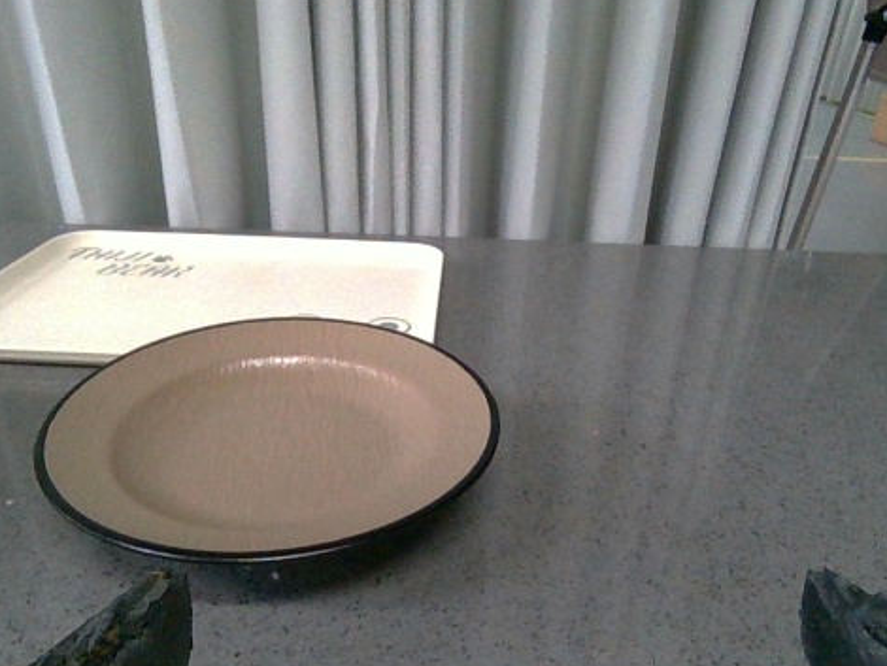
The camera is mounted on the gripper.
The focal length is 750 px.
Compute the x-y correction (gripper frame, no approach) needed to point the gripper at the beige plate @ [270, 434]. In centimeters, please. 8.9 to the left, 13.8 down
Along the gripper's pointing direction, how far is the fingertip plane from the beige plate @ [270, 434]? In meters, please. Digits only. 0.269
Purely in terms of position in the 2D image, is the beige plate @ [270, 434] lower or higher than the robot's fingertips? higher
